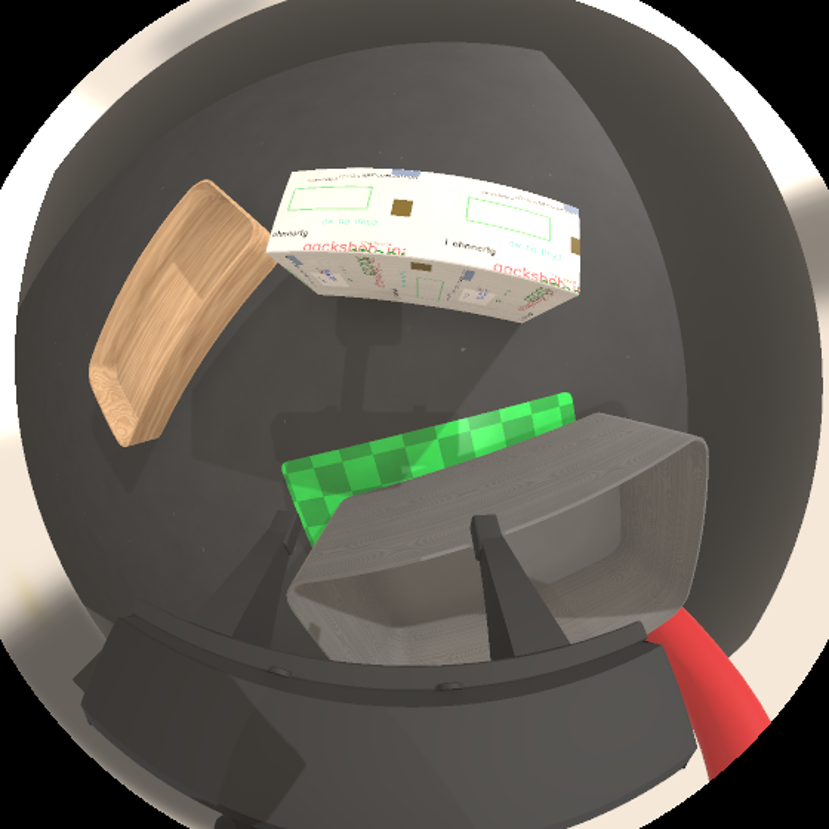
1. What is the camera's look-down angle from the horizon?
83 degrees.
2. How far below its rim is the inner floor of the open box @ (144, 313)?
6 cm.
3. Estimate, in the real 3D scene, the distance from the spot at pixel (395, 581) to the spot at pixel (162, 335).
43 cm.
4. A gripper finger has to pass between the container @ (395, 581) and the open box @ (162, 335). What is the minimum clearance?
23 cm.
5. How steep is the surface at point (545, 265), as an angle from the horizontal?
0 degrees.
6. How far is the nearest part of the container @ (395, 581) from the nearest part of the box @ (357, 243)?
11 cm.
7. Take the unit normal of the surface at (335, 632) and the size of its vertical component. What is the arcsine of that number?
0 degrees.
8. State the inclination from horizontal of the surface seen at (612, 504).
1 degree.
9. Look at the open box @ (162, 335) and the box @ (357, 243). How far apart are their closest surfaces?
6 cm.
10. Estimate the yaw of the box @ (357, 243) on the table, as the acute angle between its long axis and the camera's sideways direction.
8 degrees.
